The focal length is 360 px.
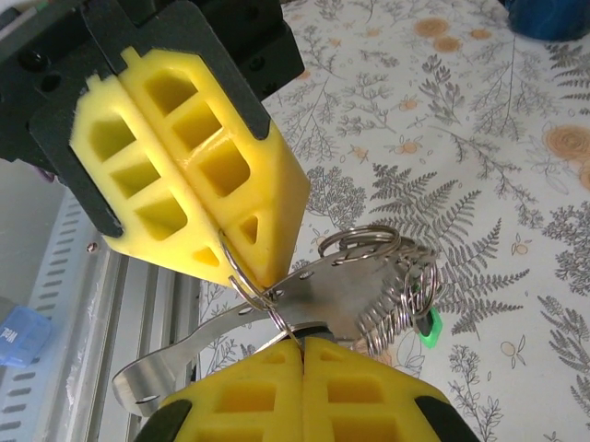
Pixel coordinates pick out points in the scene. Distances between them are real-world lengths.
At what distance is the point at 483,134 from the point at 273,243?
29.7 centimetres

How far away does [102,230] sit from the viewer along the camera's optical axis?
0.089 metres

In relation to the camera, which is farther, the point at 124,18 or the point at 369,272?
the point at 369,272

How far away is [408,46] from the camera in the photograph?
407 mm

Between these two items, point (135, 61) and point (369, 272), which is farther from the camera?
point (369, 272)

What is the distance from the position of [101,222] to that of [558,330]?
0.846 ft

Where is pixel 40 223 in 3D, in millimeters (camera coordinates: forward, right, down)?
(359, -260, 3)

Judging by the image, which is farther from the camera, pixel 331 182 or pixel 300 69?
pixel 331 182

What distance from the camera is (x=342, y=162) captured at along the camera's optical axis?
33.0 centimetres

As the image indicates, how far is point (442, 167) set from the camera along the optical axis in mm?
306

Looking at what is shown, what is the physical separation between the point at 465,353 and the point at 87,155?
23.0 cm

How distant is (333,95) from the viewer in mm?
383

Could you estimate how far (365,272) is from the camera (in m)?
0.113

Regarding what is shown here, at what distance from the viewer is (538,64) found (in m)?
0.352

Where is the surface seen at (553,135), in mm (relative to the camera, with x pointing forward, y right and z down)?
(302, 217, -72)

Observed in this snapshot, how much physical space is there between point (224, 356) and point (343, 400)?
0.199 metres

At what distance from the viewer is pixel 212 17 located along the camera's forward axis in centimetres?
11.2
